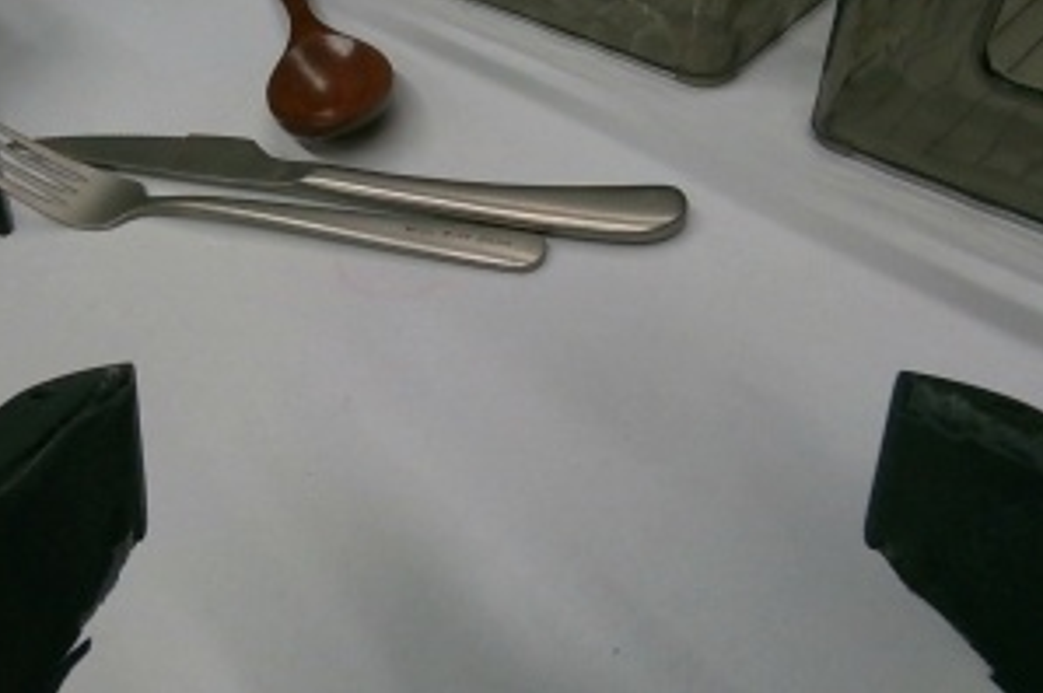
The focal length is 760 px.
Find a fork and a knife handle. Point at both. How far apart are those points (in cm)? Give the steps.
Fork: at (85, 197), depth ≈ 24.6 cm
Knife handle: at (614, 215), depth ≈ 19.5 cm
Offset across the image ≈ 15.9 cm
Depth offset = 24.6 - 19.5 = 5.1 cm
Total distance = √(offset across the image² + depth offset²) = √(15.9² + 5.1²) = 16.7 cm
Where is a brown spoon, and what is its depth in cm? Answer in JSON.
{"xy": [330, 75], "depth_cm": 23.4}
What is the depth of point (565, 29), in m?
0.252
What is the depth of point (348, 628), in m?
0.147
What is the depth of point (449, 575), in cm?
15.0
